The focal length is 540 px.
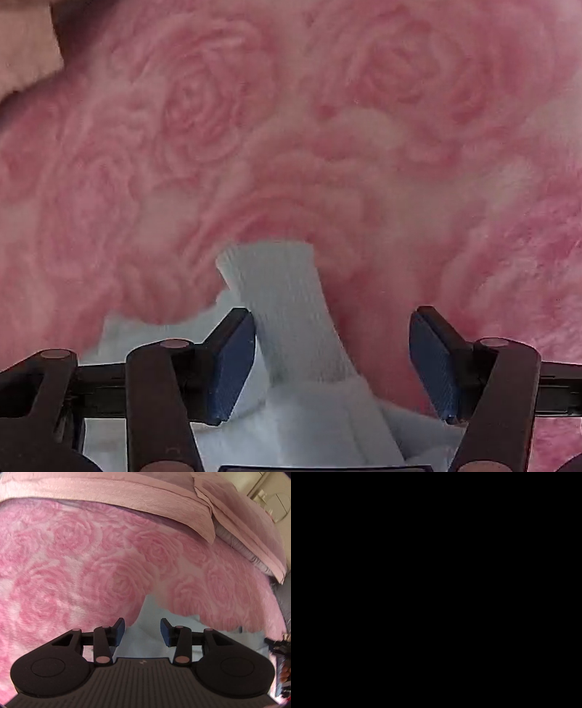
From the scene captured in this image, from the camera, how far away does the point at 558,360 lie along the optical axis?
0.135 metres

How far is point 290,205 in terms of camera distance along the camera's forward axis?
21.6 cm

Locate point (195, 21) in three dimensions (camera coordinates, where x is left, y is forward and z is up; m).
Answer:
(0.063, 0.318, 0.135)

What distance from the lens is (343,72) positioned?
22.6 centimetres

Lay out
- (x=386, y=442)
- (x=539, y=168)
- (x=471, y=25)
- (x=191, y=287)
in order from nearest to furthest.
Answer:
(x=386, y=442) < (x=539, y=168) < (x=471, y=25) < (x=191, y=287)

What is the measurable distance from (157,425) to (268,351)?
8.2 centimetres

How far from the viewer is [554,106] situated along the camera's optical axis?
0.532 ft

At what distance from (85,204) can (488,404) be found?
29.0 cm

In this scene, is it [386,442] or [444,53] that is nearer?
[386,442]

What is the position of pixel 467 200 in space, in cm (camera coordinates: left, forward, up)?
(-5.8, 17.1, 1.1)

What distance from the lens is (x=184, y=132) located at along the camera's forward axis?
0.279 m

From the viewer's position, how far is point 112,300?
0.865 ft

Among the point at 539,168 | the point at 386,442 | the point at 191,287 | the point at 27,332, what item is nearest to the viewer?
the point at 386,442

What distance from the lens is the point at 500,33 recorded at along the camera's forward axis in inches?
7.29

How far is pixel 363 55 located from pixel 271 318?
129 millimetres

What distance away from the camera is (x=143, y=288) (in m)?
0.251

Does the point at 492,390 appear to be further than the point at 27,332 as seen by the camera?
No

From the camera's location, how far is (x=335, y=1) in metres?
0.248

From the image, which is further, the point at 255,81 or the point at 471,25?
the point at 255,81

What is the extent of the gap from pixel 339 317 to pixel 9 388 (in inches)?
4.74

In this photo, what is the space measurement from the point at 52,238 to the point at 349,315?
0.230 meters

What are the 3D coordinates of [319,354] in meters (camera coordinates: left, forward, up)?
(-0.008, 0.149, -0.033)

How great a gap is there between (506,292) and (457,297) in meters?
0.016
